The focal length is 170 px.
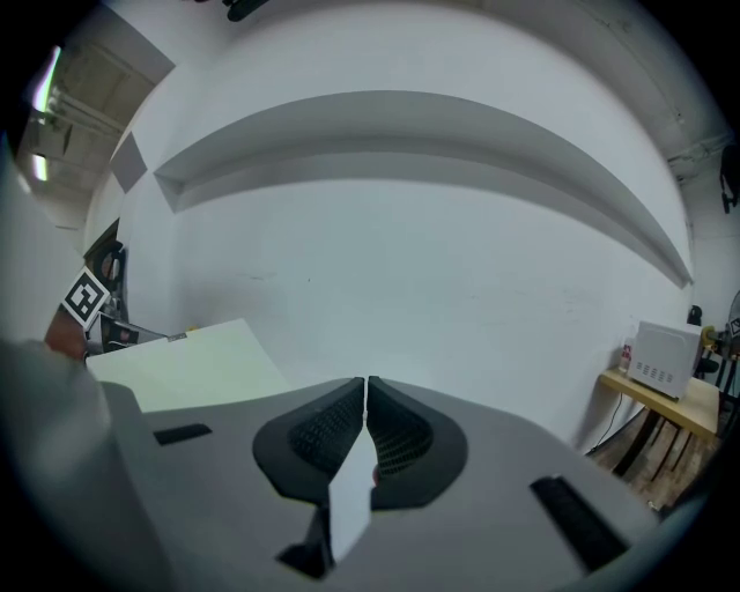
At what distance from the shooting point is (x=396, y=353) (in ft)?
1.460

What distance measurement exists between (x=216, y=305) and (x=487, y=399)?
93.2 cm

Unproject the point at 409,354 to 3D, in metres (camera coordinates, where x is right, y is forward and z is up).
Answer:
(0.104, 0.443, -0.161)

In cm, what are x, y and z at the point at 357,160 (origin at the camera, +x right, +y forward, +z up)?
(-3.7, 43.1, 38.5)

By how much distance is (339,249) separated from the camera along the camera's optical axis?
44.6 cm

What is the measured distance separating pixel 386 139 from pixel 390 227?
0.287m

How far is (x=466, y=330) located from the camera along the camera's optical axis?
429 mm

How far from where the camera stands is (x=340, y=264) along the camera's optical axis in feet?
1.468

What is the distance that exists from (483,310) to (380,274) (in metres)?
0.295

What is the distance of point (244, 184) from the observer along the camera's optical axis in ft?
1.522

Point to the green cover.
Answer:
(191, 363)

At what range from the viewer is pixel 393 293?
440mm

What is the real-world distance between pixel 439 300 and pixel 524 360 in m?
0.353

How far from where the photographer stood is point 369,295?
0.444 metres

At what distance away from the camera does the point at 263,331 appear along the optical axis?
18.54 inches
